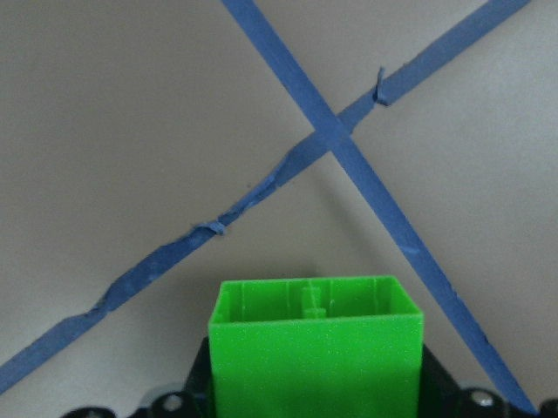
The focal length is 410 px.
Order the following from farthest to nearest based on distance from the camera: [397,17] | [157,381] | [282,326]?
[157,381]
[397,17]
[282,326]

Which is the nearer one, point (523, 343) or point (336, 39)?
point (336, 39)

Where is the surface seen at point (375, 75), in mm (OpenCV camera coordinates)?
(38, -53, 162)

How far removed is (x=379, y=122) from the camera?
0.542 feet

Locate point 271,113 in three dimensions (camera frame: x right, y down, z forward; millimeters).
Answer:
(-4, -38, 162)

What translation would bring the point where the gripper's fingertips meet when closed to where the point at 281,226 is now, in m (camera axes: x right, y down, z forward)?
(-0.012, -0.050, 0.011)

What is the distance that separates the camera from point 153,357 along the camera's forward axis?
179mm

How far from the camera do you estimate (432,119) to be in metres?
0.166

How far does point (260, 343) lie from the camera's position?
11.6 cm

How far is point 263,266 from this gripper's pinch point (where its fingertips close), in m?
0.041

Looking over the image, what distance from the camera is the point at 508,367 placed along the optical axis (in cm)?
18.9

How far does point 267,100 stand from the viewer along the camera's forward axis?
0.529 feet

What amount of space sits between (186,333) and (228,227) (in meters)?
0.051

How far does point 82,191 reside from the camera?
6.45 inches

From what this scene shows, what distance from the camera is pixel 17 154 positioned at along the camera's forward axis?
0.525 ft

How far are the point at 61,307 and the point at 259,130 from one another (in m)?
0.113

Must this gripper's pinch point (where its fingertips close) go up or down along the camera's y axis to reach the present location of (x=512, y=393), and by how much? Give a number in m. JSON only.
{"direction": "down", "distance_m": 0.030}

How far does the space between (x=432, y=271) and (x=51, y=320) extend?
166 mm

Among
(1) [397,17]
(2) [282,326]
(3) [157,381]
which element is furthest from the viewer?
(3) [157,381]

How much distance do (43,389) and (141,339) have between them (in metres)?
0.051

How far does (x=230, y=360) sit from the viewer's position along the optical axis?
0.385 ft

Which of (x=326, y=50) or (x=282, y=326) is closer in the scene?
(x=282, y=326)

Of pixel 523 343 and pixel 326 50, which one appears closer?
pixel 326 50

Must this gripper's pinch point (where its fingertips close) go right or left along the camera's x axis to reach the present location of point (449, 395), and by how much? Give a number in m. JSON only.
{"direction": "right", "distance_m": 0.035}

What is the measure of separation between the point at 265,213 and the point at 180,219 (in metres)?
0.035

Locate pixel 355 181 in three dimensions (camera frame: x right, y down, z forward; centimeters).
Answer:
(3.1, -1.1, 16.9)
